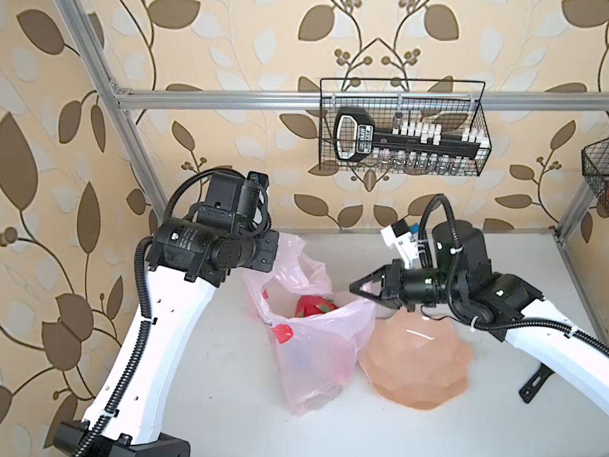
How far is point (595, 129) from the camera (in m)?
0.998
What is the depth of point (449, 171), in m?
0.902
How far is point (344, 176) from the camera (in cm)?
112.5
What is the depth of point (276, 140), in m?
1.028
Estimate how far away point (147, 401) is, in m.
0.410
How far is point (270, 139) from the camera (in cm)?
102.5
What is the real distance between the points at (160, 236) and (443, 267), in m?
0.372
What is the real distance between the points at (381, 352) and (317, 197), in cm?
49.5
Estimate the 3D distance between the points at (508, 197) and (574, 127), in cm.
23.3
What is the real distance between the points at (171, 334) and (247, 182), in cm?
21.0
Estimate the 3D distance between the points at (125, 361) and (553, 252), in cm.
115.8
